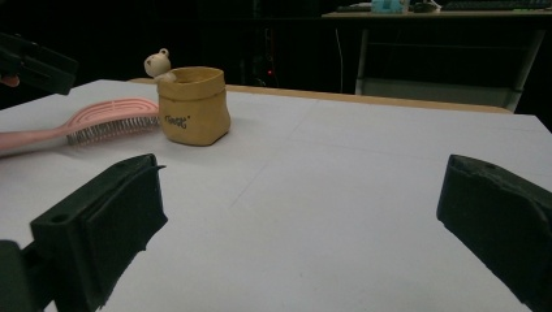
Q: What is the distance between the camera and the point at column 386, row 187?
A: 9.9 inches
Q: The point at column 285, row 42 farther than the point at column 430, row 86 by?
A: 12.3 inches
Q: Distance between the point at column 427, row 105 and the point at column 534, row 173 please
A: 8.5 inches
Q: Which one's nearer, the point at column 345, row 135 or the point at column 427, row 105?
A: The point at column 345, row 135
